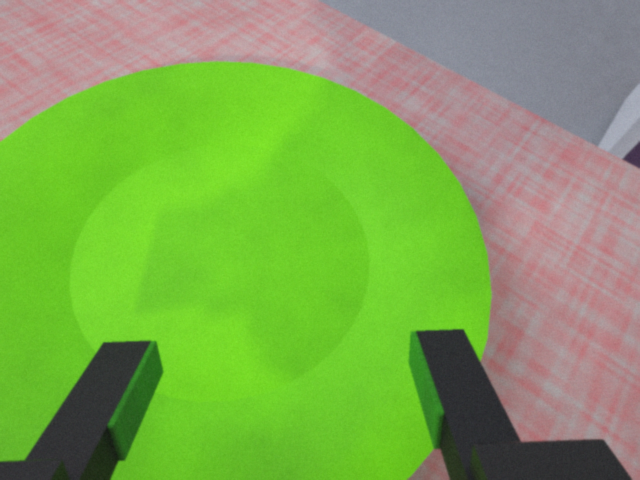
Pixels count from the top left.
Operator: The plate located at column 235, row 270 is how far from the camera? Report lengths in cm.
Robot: 16.6 centimeters
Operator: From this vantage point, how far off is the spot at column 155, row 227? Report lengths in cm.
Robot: 17.2 centimeters
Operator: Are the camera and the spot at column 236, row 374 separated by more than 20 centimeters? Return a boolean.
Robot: False
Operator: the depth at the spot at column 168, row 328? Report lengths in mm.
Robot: 152 millimeters
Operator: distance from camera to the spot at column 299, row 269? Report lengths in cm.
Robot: 16.8 centimeters
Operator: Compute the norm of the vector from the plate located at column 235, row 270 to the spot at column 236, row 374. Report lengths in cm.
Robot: 3.9 centimeters
